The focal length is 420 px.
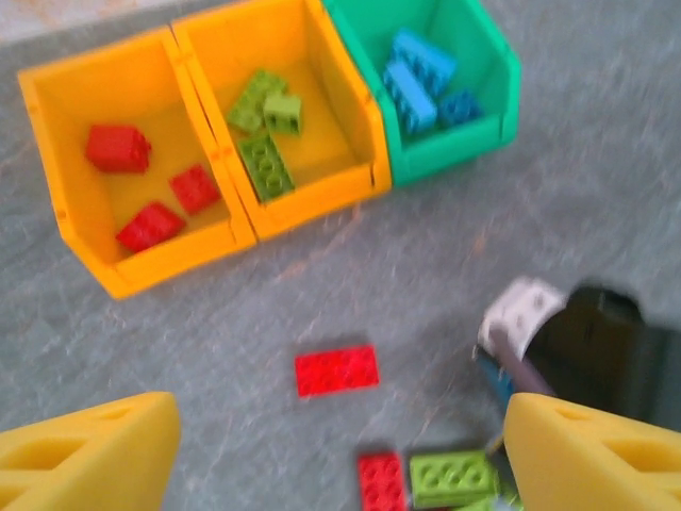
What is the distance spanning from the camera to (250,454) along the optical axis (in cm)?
32.6

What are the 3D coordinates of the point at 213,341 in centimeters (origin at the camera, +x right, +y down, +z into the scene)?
(-10.1, 7.0, 34.7)

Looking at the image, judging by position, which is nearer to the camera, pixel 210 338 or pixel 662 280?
pixel 210 338

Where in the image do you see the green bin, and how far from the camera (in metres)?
[452,153], 0.355 metres

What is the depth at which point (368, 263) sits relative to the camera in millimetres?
367

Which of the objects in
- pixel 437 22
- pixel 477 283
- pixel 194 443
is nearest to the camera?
pixel 194 443

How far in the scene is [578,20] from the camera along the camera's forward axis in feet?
1.44

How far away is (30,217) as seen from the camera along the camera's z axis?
1.210ft

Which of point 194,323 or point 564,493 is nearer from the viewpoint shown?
point 564,493

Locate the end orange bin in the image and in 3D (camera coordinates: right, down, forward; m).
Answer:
[64, 117], at (-0.223, -0.114, 0.341)

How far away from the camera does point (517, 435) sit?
0.09m

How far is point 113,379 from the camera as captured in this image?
0.34 m

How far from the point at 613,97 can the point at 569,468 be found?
1.528 feet

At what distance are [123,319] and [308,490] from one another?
20.3 centimetres

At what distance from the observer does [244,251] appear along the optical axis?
0.37m

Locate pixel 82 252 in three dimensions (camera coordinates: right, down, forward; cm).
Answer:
(-18.0, -0.3, 29.5)

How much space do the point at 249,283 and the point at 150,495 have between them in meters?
0.28

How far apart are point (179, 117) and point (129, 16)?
0.444 ft

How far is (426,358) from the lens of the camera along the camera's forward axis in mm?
349
